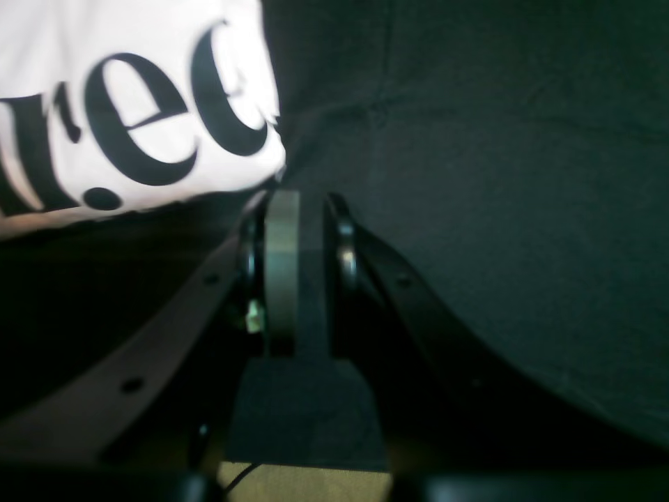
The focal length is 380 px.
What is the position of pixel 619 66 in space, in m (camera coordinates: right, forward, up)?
(0.161, 0.228, 0.105)

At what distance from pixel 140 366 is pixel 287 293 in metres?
0.042

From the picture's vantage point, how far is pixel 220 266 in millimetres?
86

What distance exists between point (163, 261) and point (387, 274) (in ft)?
0.534

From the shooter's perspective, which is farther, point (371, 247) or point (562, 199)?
point (562, 199)

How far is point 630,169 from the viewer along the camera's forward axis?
0.238 m

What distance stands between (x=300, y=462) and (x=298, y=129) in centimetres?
20.0

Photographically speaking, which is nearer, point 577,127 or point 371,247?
point 371,247

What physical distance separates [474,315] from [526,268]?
1.64 inches

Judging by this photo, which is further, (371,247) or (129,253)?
(129,253)

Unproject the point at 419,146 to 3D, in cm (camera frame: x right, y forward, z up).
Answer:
(4.7, 21.9, 5.9)

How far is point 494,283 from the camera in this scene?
237mm

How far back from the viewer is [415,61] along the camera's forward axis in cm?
21.1

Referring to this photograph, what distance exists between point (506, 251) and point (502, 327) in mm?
47

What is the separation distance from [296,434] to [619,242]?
0.229 metres

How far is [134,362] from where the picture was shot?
5.9 cm

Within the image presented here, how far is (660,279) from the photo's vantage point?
0.252m

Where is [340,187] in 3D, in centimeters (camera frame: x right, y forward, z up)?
(0.3, 21.6, 3.5)

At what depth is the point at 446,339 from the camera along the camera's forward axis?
0.069 metres

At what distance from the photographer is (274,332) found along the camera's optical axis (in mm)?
97

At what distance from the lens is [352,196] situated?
0.713 feet
